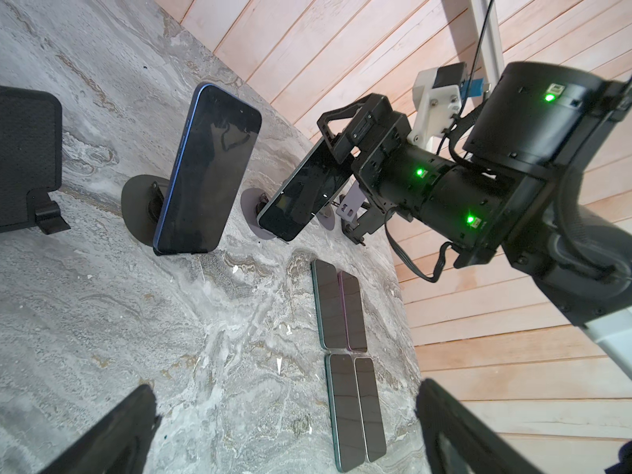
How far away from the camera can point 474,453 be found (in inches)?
2.75

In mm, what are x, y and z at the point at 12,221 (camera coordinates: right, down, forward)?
(-212, -10, 162)

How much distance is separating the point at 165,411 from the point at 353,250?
19.07 inches

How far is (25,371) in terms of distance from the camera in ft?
0.51

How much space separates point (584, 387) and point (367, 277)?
0.48 m

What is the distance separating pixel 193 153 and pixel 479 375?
80.1cm

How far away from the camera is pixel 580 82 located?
0.16 metres

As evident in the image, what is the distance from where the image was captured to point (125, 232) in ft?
0.77

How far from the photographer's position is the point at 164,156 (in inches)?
11.77

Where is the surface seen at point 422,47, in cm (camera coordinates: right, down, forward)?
(19.9, -33.7, 54.1)

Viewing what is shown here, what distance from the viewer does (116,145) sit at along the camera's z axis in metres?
0.26

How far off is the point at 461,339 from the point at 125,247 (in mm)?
794

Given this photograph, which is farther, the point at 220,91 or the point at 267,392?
the point at 267,392

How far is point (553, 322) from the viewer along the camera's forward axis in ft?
2.18

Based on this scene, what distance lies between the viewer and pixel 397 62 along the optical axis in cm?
55.5

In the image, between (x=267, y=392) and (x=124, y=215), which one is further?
(x=267, y=392)

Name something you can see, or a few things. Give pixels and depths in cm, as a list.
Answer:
- phone (299, 196): 33.4 cm

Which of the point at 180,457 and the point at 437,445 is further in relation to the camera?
the point at 180,457
